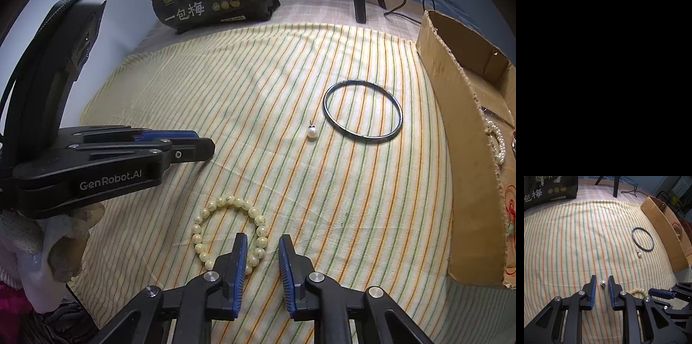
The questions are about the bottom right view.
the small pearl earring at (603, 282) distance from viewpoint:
12.6 centimeters
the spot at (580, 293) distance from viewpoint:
7.7 centimeters
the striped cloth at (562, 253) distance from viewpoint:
12.3 centimeters
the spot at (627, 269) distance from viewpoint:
14.9 centimeters
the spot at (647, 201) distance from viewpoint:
18.8 centimeters
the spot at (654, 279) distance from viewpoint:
16.2 centimeters
